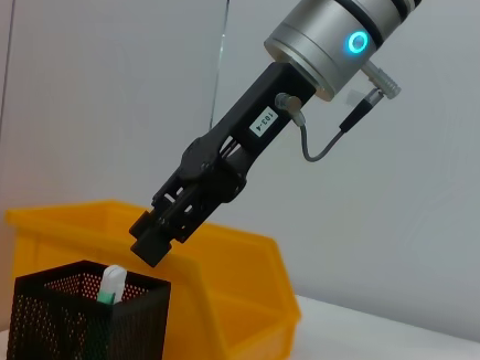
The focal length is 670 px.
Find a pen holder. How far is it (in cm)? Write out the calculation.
Location: (87, 350)
Edge pixels: (9, 335), (161, 353)
Span in pixels = √((161 − 9)² + (353 − 335)²) = 153 px
True span ≈ 9.7 cm
Distance from the camera = focal length × true span / span in pixels = 670 × 9.7 / 153 = 42.5 cm
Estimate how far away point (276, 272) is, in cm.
58.6
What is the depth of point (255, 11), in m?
0.928
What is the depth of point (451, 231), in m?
0.845
